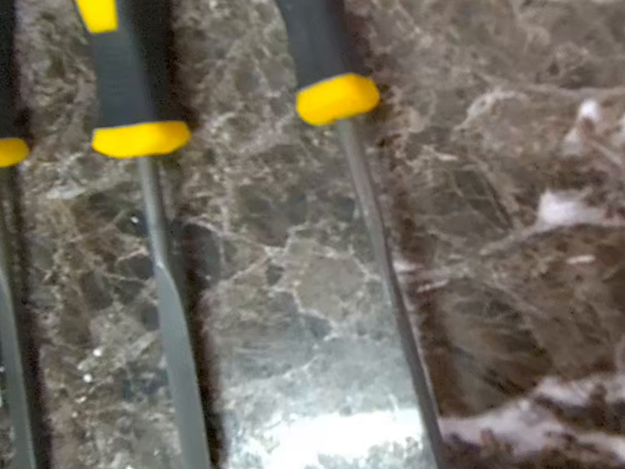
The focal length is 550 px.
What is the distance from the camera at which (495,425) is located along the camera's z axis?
0.105 m

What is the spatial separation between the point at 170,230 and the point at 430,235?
0.187 feet

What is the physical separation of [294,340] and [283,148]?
0.125ft

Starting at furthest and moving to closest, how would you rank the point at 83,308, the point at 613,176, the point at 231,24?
the point at 83,308 > the point at 231,24 > the point at 613,176

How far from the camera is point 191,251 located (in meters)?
0.130

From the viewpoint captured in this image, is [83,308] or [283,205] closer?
[283,205]

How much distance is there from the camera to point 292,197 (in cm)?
11.7

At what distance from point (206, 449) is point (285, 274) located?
0.042m

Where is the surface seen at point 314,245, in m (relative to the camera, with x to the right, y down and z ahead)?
(0.001, 0.002, 0.117)

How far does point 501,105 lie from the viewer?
0.313 ft

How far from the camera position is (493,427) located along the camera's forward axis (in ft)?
0.346

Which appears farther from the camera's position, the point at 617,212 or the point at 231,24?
the point at 231,24

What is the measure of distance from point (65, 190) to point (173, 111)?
39 millimetres

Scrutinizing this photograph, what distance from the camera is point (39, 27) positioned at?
0.139m

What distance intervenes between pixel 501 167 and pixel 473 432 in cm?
5.0

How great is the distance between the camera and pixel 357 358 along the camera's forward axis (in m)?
0.117

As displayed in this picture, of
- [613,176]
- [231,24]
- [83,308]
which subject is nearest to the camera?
[613,176]

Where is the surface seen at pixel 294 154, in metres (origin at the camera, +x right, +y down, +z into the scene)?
(-0.003, -0.016, 0.116)

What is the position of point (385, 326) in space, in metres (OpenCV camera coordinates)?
(0.016, 0.017, 0.113)

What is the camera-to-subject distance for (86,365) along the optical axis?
148 millimetres

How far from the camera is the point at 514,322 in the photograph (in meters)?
0.101

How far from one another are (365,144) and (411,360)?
41 millimetres

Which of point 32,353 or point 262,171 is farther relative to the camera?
point 32,353
